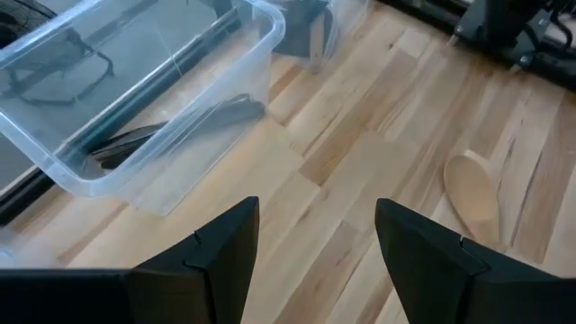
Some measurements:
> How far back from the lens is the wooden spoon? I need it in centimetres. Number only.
38.2
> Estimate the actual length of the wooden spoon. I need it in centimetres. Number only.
11.6
